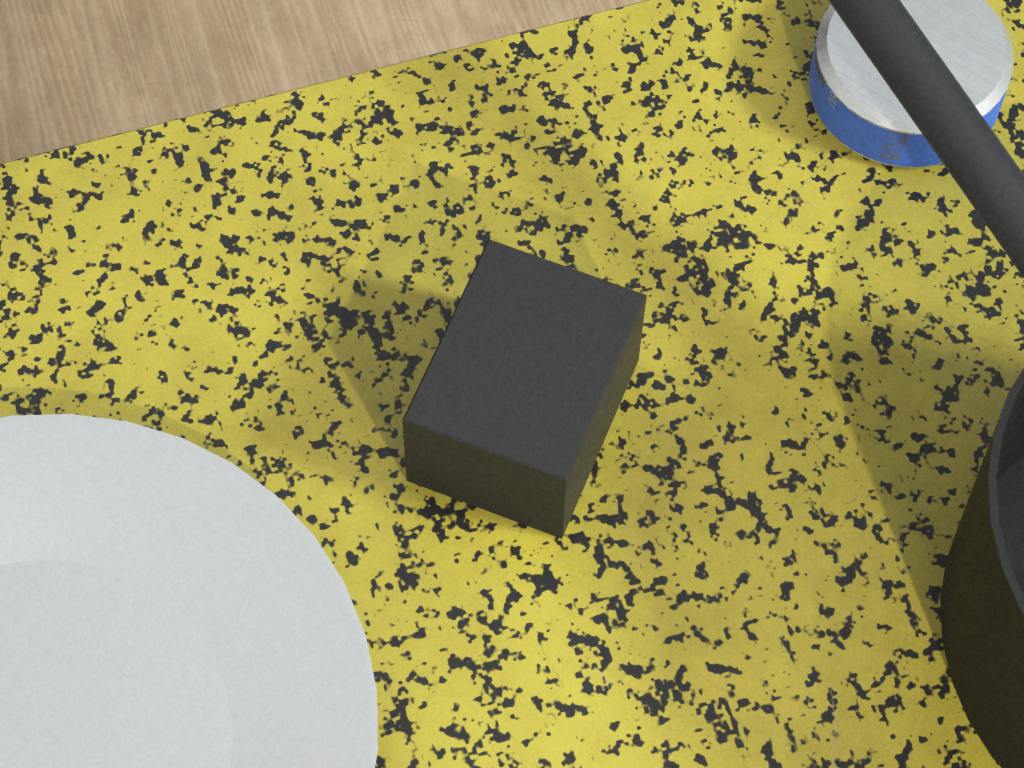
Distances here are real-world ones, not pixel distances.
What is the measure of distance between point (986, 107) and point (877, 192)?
0.058m

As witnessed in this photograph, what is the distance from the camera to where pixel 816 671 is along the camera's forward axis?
3.006 feet

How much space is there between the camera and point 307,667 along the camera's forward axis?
90.0cm

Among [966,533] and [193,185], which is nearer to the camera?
[966,533]

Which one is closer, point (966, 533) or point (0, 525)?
point (966, 533)

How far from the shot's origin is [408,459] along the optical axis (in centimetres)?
93.1

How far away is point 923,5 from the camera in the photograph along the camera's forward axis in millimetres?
1019

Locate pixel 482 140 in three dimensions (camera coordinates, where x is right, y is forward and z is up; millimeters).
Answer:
(-13, 1027, 106)

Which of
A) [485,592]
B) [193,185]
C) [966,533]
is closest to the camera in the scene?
[966,533]

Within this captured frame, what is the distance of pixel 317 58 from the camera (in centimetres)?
198.5

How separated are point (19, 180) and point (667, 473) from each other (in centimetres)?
30.8

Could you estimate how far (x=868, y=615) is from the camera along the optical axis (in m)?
0.927

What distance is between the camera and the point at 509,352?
914mm

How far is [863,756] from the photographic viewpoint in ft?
2.955

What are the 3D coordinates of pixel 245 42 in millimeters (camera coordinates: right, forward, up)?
(-226, 1992, 289)

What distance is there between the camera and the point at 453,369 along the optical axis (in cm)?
91.1

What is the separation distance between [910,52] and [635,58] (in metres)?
0.189

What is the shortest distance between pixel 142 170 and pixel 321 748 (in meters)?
0.280

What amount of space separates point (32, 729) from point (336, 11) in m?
1.198

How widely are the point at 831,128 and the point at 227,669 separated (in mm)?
352

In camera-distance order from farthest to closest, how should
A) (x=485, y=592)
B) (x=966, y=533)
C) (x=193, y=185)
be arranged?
(x=193, y=185)
(x=485, y=592)
(x=966, y=533)

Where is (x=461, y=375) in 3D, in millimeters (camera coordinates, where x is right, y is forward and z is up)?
(-20, 909, 3)
